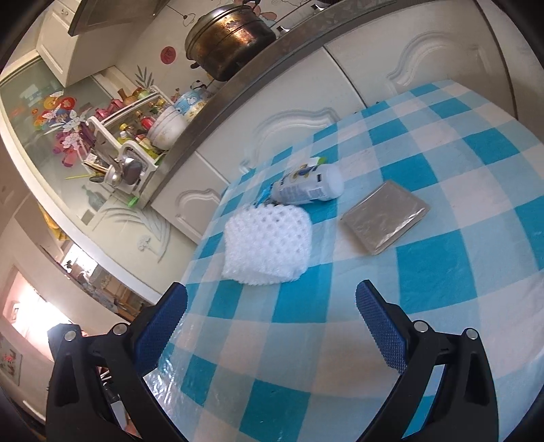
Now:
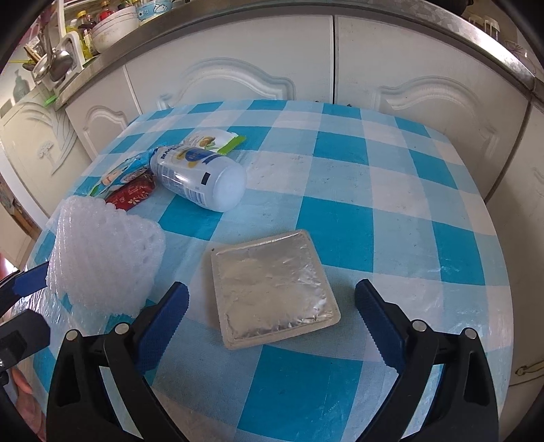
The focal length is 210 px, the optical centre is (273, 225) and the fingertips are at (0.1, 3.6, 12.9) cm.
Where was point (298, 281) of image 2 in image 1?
[398, 202]
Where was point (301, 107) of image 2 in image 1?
[348, 122]
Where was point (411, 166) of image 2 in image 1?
[435, 115]
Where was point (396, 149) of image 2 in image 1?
[420, 111]
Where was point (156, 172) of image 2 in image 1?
[280, 197]
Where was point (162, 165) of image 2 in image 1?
[283, 188]
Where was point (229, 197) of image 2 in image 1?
[337, 186]
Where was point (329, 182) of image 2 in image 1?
[390, 153]
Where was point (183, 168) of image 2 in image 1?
[300, 182]
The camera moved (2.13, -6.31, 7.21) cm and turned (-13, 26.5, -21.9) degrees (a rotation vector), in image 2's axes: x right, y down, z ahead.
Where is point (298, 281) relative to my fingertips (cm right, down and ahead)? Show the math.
Same point in image 1: (398, 202)
Lens distortion: large, but it has little effect on this depth
Corrected for the turn = (398, 202) rotated by (13, -26.5, 21.9) degrees = (300, 186)
Shift in y = 186 − 281 = -95 px
Pixels from centre = 186 − 225 = -39 px
Depth = (focal length × move down − pixels from centre × move ahead) ÷ shift = (210 × (-6.31) − (-39) × 7.21) ÷ (-95) = (-1325.1 − (-281.19)) ÷ (-95) = -1043.91 ÷ (-95) = 11.0 cm
Right of the camera ≈ 1.4 cm
Down from the camera ≈ 3.1 cm
From the fingertips = (right, down, depth) − fingertips = (1.4, 3.1, 11.0) − (0.1, 3.6, 12.9) = (1.3, -0.5, -1.9) cm
If I closed now, would that point be between the fingertips? maybe
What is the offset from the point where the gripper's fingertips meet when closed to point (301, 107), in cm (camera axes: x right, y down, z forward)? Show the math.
Same point in image 1: (348, 122)
Lens distortion: too large to triangulate
Estimated depth ≈ 27.7 cm
Right of the camera ≈ 4.1 cm
Down from the camera ≈ -17.6 cm
From the fingertips = (right, down, depth) − fingertips = (4.1, -17.6, 27.7) − (0.1, 3.6, 12.9) = (4.0, -21.2, 14.8) cm
If I closed now, would that point be between the fingertips? no
